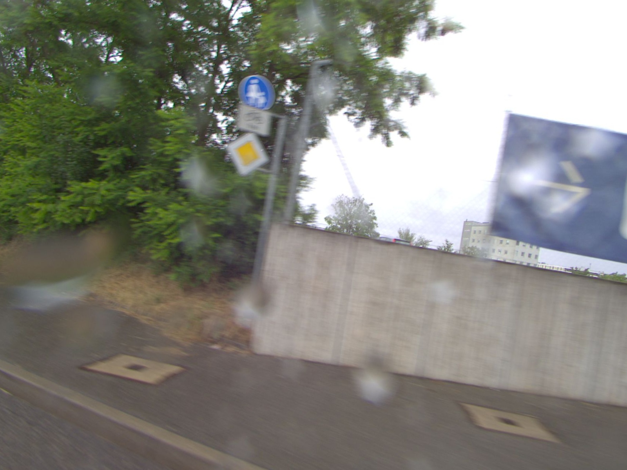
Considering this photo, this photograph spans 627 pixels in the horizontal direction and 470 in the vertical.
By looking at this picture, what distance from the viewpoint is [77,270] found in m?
7.85

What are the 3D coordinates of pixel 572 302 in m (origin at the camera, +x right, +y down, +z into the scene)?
(3.05, 0.76, 4.45)

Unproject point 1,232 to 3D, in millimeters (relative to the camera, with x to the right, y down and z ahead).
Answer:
(-7816, -69, 9926)

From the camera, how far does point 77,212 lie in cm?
767

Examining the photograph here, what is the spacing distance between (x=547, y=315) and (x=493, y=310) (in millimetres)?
641

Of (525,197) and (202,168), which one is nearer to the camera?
(525,197)

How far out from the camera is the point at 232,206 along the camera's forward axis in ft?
20.2

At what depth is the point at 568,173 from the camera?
459 centimetres

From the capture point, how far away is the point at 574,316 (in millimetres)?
4426

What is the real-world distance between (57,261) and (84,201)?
6.93 feet

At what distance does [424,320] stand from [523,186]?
1.96m

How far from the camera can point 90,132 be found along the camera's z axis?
8.42 meters

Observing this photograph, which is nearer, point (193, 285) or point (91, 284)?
point (193, 285)

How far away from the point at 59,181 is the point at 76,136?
161 centimetres

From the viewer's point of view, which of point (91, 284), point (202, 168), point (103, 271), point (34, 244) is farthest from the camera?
point (34, 244)

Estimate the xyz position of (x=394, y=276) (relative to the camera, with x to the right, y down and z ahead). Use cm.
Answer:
(96, 47, 450)

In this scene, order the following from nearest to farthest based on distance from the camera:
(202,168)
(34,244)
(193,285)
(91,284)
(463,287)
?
(463,287) < (202,168) < (193,285) < (91,284) < (34,244)

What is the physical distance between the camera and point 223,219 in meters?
6.35

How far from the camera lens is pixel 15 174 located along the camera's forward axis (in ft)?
31.2

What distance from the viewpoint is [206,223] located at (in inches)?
230

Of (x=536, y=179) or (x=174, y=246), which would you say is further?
(x=174, y=246)

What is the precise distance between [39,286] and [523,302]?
26.6 feet

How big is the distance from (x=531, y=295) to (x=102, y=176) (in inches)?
335
